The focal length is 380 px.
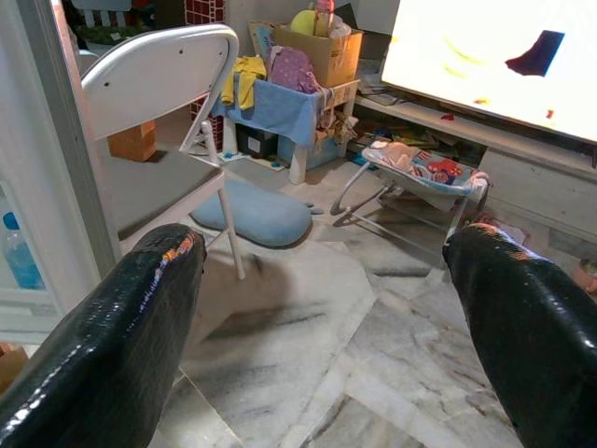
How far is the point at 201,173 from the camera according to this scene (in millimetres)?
945

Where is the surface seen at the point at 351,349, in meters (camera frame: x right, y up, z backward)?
(0.149, -0.361, -1.043)

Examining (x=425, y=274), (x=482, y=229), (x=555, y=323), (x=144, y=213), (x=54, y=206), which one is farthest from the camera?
(x=425, y=274)

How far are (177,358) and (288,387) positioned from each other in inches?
36.85

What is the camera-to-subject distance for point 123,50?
0.531 meters

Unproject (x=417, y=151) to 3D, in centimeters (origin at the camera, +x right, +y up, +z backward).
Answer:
(53.8, 30.2, -168.9)

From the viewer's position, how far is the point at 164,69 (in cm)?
64.8

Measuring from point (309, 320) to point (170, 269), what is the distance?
1.073 m

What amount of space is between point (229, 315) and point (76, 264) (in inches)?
22.27

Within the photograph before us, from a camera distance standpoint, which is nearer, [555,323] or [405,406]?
[555,323]

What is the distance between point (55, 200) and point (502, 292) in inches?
23.15

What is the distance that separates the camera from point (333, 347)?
1042 mm

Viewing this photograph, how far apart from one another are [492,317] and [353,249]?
1.331m

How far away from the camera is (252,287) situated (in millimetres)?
1193

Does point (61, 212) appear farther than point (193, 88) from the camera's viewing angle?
No

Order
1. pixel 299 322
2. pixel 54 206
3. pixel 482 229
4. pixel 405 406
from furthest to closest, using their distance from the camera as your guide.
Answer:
pixel 299 322 → pixel 405 406 → pixel 54 206 → pixel 482 229

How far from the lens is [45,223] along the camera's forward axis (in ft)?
1.695

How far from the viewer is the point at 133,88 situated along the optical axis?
0.608 metres

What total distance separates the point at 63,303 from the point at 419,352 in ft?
2.900

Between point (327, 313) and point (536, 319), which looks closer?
point (536, 319)

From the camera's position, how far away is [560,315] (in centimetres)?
6.2

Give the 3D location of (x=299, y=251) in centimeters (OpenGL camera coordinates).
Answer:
(0.8, -11.6, -135.6)

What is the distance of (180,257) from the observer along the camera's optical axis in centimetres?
8.0
